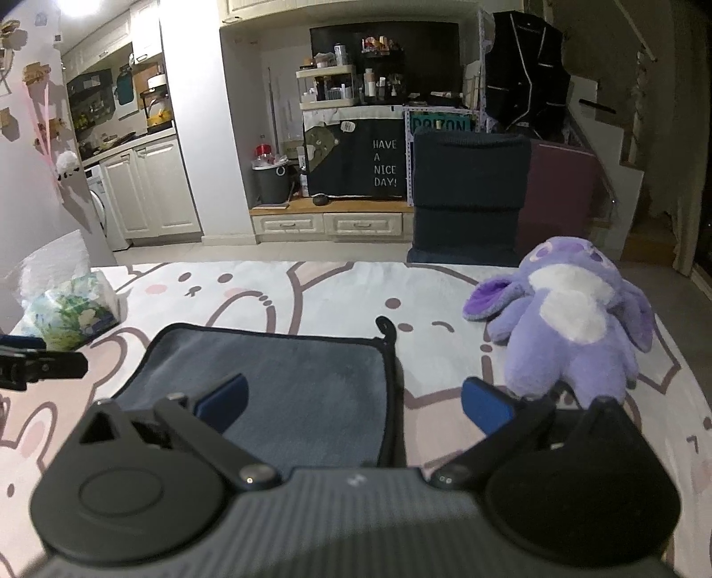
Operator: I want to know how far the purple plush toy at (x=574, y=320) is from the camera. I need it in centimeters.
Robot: 26.8 cm
